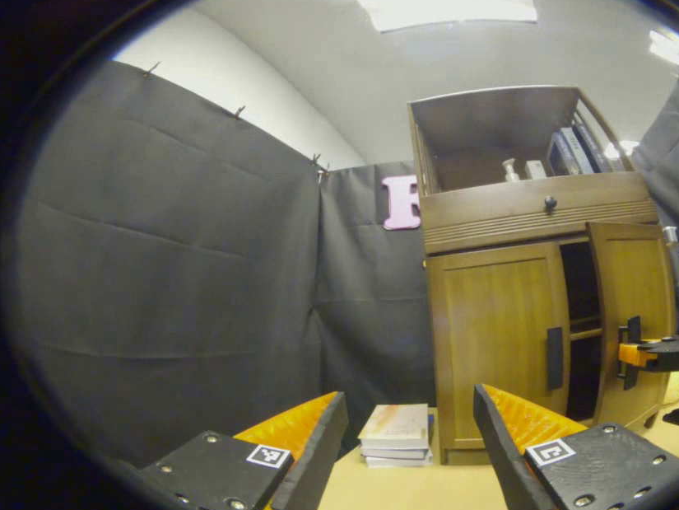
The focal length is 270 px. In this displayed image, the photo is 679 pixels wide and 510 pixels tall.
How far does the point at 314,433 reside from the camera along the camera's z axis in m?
0.099

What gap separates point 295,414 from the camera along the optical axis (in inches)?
4.53

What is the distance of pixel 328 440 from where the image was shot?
0.106m

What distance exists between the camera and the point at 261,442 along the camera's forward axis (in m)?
0.088

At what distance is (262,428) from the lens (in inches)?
3.93

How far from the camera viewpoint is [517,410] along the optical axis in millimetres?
88

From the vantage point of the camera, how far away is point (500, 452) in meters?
0.064

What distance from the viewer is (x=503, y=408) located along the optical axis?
0.095 meters
